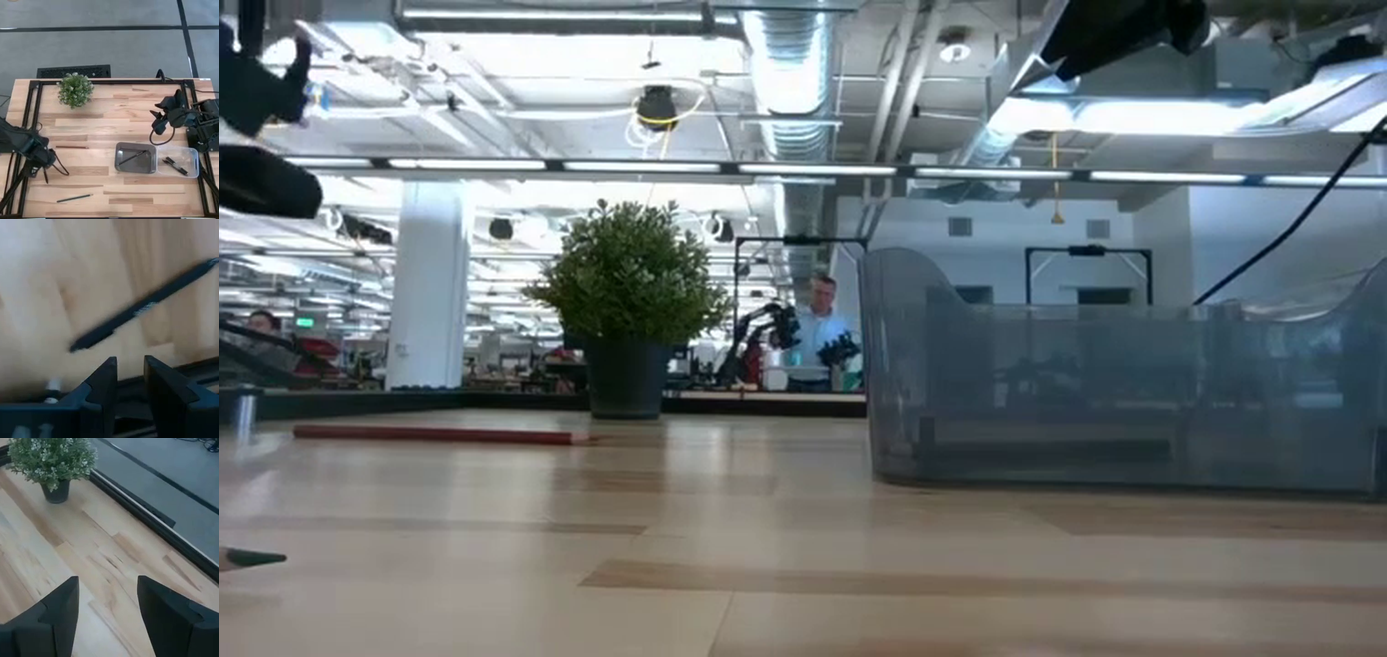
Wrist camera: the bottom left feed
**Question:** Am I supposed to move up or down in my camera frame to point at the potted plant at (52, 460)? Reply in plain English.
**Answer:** It has to go up to point at the potted plant at (52, 460).

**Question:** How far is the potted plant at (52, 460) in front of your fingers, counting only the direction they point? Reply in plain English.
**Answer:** The potted plant at (52, 460): 33.3 cm.

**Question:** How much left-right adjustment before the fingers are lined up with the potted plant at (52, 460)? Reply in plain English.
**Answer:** 8.6 cm left.

